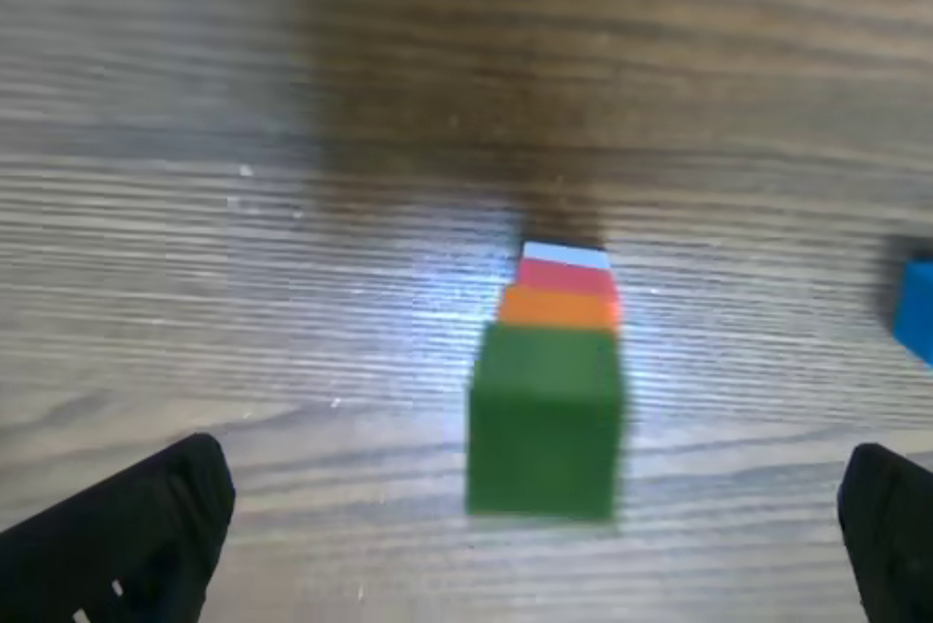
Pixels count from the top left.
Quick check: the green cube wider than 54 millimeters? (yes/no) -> No
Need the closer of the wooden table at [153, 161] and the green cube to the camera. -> The green cube
